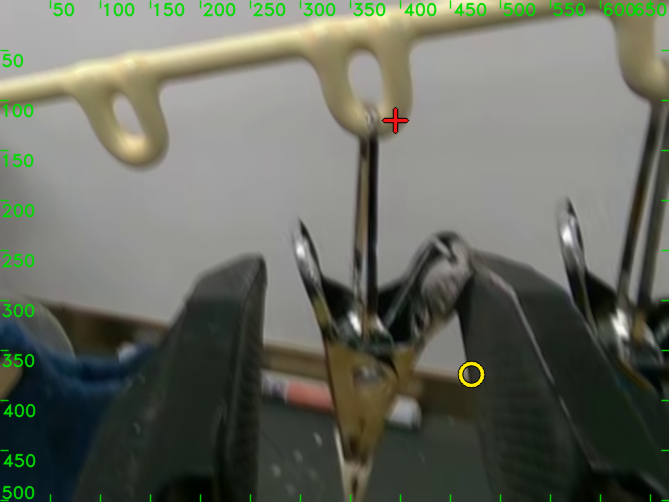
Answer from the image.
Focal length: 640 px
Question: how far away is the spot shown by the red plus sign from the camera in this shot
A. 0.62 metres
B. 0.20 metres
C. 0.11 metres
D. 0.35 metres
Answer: C

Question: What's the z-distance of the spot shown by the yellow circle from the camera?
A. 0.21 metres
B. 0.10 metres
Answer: B

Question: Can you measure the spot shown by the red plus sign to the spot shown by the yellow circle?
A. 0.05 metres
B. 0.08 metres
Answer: A

